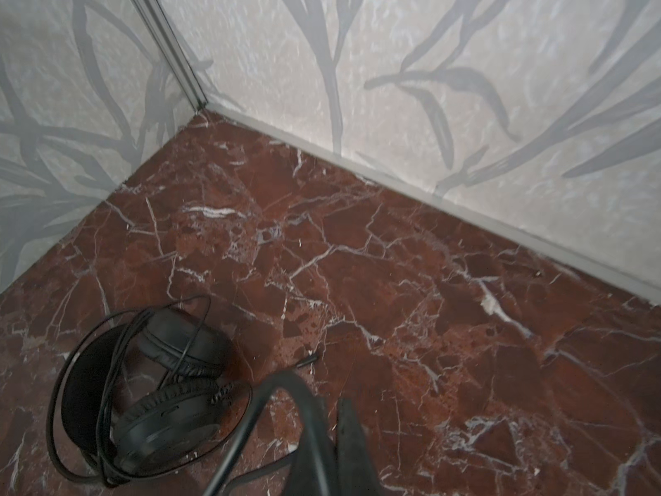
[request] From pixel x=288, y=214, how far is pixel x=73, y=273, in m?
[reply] I'd say 0.377 m.
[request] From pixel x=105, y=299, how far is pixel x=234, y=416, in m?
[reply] I'd say 0.284 m.
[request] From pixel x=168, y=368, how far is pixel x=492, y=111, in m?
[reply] I'd say 0.455 m.
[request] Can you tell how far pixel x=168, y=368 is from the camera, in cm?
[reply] The camera is 29.0 cm from pixel x=168, y=368.
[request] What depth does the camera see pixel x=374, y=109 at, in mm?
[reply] Looks like 430 mm.
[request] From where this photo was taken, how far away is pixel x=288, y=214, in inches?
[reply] Approximately 18.7 in.
